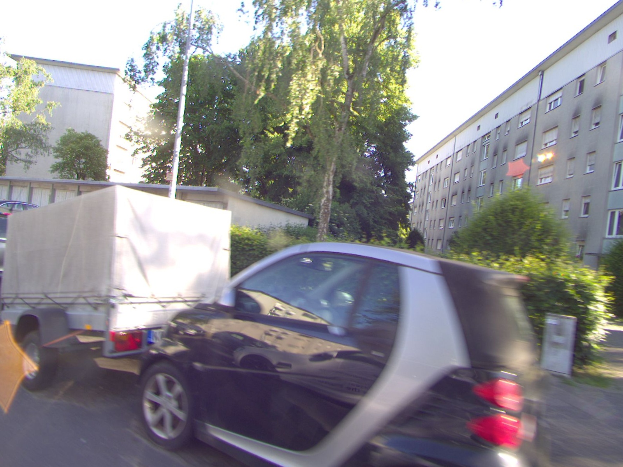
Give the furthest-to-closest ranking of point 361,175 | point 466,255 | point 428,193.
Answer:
point 428,193, point 361,175, point 466,255

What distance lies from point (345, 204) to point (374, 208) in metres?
2.58

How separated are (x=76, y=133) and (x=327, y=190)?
1341 inches

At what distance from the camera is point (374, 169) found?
30605mm

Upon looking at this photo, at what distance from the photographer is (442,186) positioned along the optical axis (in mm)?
52101

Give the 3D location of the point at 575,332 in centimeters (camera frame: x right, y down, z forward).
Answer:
(354, 128, 503)

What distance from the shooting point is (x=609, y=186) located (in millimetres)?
21631

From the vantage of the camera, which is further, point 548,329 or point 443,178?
point 443,178

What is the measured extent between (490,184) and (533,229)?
111ft

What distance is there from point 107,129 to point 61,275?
45.5 meters

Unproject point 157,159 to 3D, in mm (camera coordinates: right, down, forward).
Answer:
(-12739, -5870, 32396)

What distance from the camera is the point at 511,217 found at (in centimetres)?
662

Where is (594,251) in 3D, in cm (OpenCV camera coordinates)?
(1655, 103, 2200)

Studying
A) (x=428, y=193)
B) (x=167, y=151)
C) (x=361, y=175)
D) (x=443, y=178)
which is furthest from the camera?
(x=428, y=193)

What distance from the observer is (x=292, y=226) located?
19.3m

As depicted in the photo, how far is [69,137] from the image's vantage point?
34.6 meters

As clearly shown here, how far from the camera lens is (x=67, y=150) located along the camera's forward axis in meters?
32.7

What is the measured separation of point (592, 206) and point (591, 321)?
72.4 ft

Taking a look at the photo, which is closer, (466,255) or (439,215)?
(466,255)

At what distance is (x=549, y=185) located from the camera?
27.3 metres

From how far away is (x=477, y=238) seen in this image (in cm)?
681

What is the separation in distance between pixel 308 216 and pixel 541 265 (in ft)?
49.4

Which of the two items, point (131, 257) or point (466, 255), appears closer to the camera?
point (131, 257)
